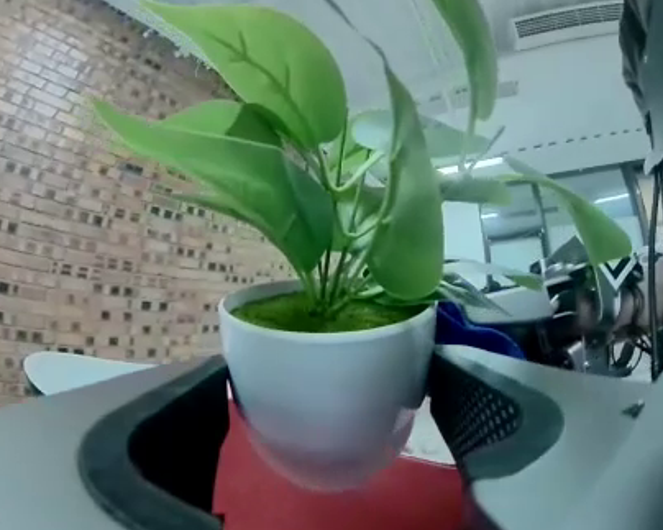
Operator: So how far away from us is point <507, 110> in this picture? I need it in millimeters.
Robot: 2173 millimeters
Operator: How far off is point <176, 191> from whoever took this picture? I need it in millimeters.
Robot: 1303 millimeters
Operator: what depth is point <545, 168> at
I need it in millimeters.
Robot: 3292 millimeters
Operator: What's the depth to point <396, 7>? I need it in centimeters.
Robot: 129 centimeters
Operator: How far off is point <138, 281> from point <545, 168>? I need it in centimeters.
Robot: 548 centimeters
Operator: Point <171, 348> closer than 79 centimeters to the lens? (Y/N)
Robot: N
